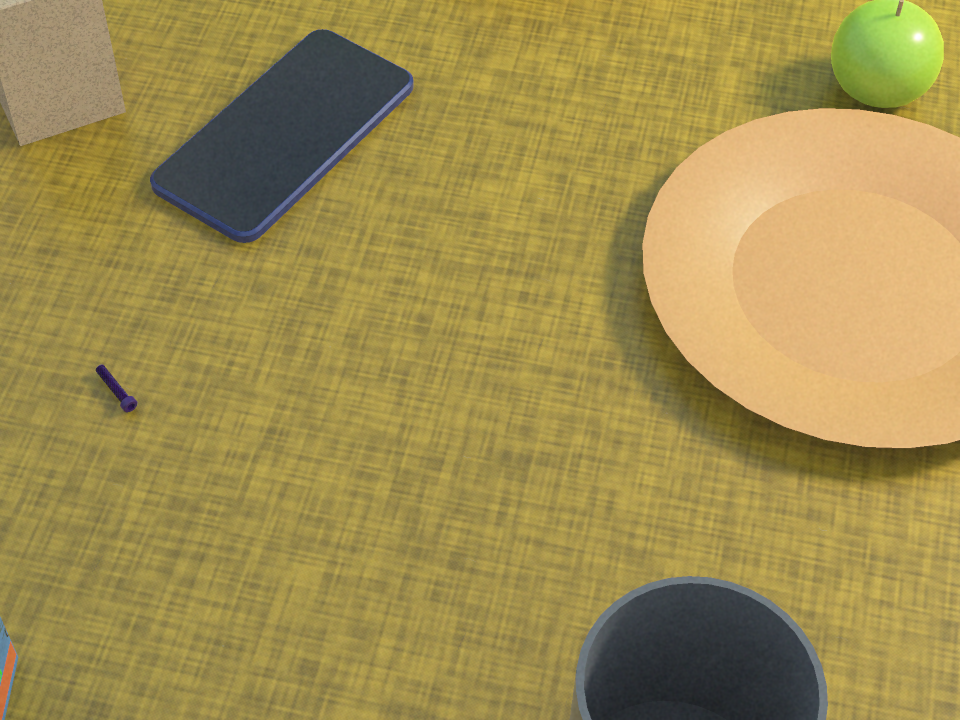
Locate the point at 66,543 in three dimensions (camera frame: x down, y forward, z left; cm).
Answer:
(8.3, 77.2, 18.7)

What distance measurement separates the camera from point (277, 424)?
31.99 inches

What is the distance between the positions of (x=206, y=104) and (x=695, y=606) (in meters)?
0.43

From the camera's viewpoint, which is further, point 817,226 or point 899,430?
point 817,226

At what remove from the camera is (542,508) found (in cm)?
78.7

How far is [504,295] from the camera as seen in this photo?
86.1cm

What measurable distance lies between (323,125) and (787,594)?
357 mm

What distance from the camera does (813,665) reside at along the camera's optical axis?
24.58 inches

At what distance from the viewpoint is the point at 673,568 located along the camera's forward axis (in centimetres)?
76.9

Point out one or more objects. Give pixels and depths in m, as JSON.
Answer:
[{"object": "plate", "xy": [819, 273], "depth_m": 0.868}, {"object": "bolt", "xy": [117, 389], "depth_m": 0.816}]

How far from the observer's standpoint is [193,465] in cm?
79.8

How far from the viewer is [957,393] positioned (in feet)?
2.68

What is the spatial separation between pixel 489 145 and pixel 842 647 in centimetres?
33.6

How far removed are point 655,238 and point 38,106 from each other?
33.2 cm

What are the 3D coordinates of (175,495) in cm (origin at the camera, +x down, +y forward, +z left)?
(6.3, 78.8, 14.1)

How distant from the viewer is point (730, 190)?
0.89 m

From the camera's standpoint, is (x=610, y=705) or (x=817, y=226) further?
(x=817, y=226)

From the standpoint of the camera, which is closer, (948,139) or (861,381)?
(861,381)
